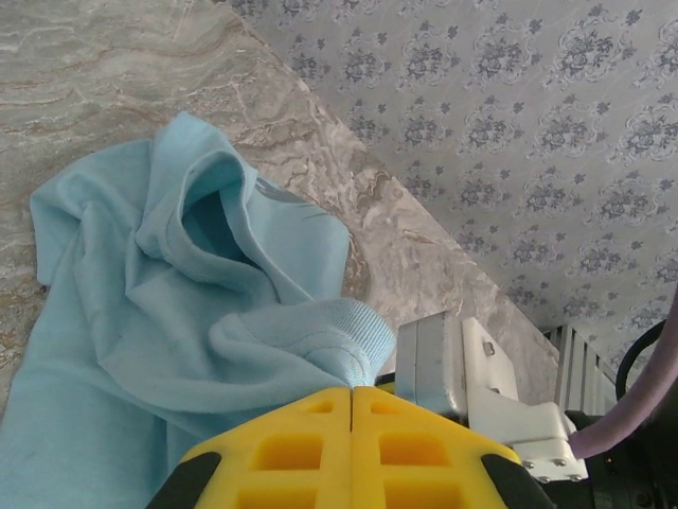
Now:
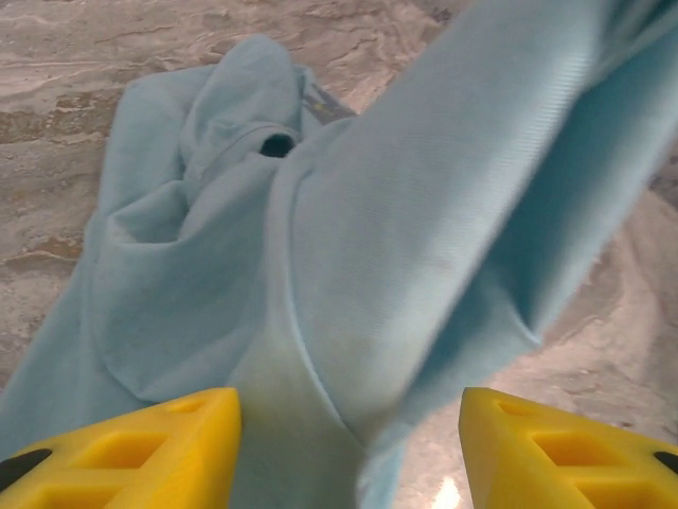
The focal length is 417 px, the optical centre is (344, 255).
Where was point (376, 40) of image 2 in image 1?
[307, 173]
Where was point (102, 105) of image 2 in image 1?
[3, 302]
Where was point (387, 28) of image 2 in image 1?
[318, 155]
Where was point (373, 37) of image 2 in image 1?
[304, 169]
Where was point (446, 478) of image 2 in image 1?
out of view
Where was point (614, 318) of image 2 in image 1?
hidden
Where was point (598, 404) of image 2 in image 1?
out of view
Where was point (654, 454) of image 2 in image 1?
on the gripper
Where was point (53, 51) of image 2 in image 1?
out of view
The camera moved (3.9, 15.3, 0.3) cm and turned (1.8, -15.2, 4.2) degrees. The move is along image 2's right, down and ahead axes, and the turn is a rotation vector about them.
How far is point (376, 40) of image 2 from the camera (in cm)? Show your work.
In image 1: (307, 173)
Lens distortion: small
Corrected for the turn = (307, 173) rotated by (-1.8, 15.2, -4.2) degrees = (413, 185)
Shift in y = 185 - 40 = 145 px
Pixels from centre = 185 - 255 = -70 px
Depth = (focal length * move down - pixels from centre * move ahead) / shift = (417 * 15.3 - (-70) * 0.3) / 145 = (6380.1 - (-21)) / 145 = 6401.1 / 145 = 44.1 cm
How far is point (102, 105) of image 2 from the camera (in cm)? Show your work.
In image 1: (3, 302)
Lens distortion: small
Corrected for the turn = (3, 302) rotated by (-1.8, 15.2, -4.2) degrees = (161, 325)
Shift in y = 325 - 105 = 220 px
Pixels from centre = 325 - 255 = 70 px
Depth = (focal length * move down - pixels from centre * move ahead) / shift = (417 * 15.3 - 70 * 0.3) / 220 = (6380.1 - 21) / 220 = 6359.1 / 220 = 28.9 cm
